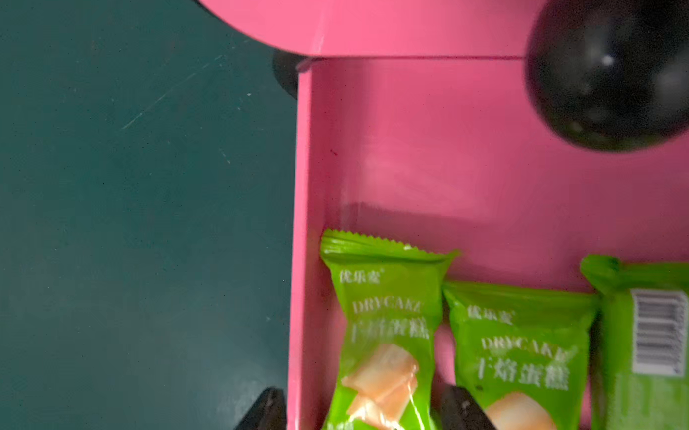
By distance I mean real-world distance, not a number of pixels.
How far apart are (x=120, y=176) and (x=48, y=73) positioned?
0.332 feet

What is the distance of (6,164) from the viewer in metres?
0.239

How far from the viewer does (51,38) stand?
241mm

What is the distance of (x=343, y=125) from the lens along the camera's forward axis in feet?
0.495

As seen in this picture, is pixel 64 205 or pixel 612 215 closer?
pixel 612 215

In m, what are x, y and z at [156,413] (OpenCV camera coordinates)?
(-0.101, 0.100, 0.181)

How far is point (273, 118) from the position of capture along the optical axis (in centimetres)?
18.2

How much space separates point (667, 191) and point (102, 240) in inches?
11.11

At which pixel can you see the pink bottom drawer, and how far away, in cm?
(437,162), 14.6 cm

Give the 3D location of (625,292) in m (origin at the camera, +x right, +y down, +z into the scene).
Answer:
(0.093, 0.024, 0.108)

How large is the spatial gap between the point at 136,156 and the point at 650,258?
0.851ft

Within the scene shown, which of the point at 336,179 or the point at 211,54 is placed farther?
the point at 211,54

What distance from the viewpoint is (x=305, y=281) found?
12.5 centimetres

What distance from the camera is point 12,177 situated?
9.28 inches

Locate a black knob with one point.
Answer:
(638, 43)

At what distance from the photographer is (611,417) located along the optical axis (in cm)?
10.4

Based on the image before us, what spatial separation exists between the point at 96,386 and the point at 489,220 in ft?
0.755

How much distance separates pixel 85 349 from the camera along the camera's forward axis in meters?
0.200

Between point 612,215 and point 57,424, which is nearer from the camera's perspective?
point 612,215
